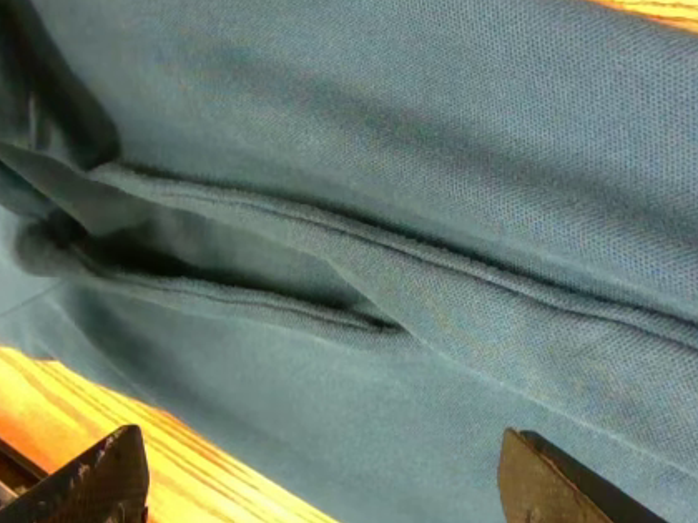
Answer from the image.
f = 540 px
Operator: What's the spatial distance between the spot at [497, 417] and the spot at [318, 254]? Report lengths in mm. Answer in JSON.
Robot: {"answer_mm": 82}
Operator: Please tell me the depth of the spot at [75, 226] as seen from the camera. Report lengths in mm. Answer in JSON.
Robot: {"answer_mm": 254}
Operator: Which is at less depth: the spot at [559, 52] or the spot at [407, 304]? Answer in JSON.
Robot: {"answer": "spot at [559, 52]"}
Operator: Compare the spot at [318, 254] with the spot at [472, 193]: which one is closer to the camera? Answer in JSON.
Robot: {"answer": "spot at [472, 193]"}
